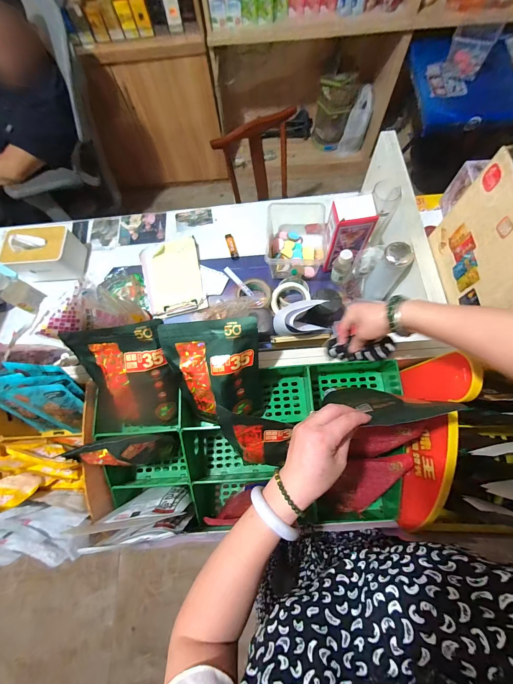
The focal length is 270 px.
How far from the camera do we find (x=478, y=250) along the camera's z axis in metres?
0.460

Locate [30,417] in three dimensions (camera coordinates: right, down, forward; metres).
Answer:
(-0.448, 0.152, 0.532)

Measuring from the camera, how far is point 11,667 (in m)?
1.029

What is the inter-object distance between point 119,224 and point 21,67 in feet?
2.027

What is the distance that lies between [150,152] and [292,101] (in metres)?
0.875

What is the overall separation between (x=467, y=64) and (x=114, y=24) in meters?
1.457

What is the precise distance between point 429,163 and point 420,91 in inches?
14.15

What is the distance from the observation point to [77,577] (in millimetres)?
1121

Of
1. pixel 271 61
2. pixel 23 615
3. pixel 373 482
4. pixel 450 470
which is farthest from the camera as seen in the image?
pixel 271 61

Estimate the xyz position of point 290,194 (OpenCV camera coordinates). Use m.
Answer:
(0.210, -0.901, 1.711)

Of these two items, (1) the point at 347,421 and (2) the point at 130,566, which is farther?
(2) the point at 130,566

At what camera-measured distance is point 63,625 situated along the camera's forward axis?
108.7cm

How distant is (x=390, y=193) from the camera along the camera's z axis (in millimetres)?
665

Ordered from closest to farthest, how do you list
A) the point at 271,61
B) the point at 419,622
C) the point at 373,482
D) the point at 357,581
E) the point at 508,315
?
the point at 419,622 < the point at 357,581 < the point at 508,315 < the point at 373,482 < the point at 271,61

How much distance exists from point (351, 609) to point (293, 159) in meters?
2.064

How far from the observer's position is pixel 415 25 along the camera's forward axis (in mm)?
1167

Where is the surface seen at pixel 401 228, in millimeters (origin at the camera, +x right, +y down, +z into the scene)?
(335, -259, 633)

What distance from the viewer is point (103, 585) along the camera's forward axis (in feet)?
3.668

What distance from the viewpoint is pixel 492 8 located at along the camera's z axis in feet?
3.804

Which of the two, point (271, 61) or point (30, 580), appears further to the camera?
point (271, 61)

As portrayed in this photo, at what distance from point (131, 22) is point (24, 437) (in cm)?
159.6

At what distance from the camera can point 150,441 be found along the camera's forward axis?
1.605 feet

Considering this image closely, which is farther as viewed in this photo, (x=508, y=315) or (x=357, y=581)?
(x=508, y=315)
